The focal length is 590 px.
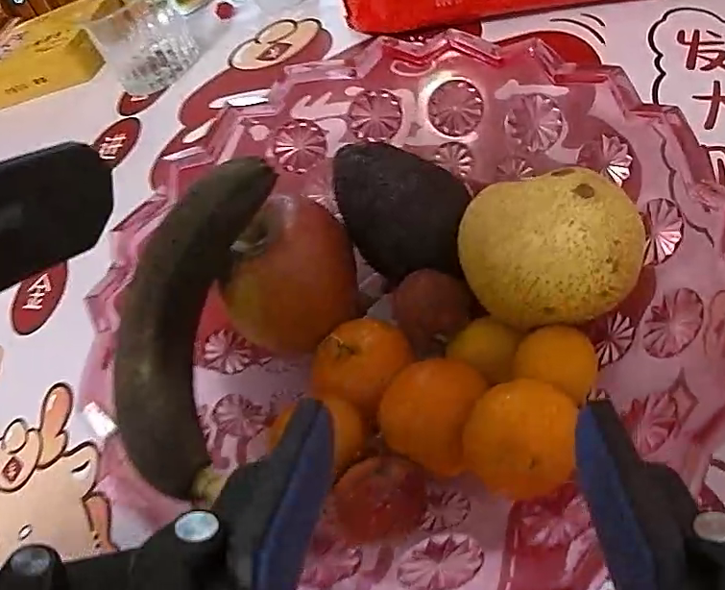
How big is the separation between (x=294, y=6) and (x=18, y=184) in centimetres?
46.2

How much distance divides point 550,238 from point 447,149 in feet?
0.397

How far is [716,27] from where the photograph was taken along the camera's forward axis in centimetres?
33.0

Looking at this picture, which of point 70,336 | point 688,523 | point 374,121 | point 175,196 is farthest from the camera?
point 70,336

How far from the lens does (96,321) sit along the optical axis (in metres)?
0.244

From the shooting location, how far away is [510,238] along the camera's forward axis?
19.9 centimetres

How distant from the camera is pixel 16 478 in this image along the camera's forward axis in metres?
0.298

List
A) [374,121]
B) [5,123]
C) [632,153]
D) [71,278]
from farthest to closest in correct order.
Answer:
[5,123], [71,278], [374,121], [632,153]

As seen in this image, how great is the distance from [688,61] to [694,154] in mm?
168

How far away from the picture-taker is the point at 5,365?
34.7 cm

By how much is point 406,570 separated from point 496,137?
0.207 metres

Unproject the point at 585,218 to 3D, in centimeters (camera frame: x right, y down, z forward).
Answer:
(7.4, -2.5, 18.6)

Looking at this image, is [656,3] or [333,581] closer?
[333,581]

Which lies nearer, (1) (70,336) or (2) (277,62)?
(1) (70,336)

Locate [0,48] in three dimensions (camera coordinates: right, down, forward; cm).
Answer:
(-43.5, -27.1, 54.6)

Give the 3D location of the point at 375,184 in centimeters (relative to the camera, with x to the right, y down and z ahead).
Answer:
(0.5, -4.9, 25.5)

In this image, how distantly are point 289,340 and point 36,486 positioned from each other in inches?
7.53

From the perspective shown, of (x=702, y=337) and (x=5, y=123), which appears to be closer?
(x=702, y=337)

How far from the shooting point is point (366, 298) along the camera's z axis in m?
0.286

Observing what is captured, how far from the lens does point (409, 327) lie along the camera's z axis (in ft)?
0.790

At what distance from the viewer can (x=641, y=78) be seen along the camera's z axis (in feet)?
1.057

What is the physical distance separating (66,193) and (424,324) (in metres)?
0.171

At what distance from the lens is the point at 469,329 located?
0.237m
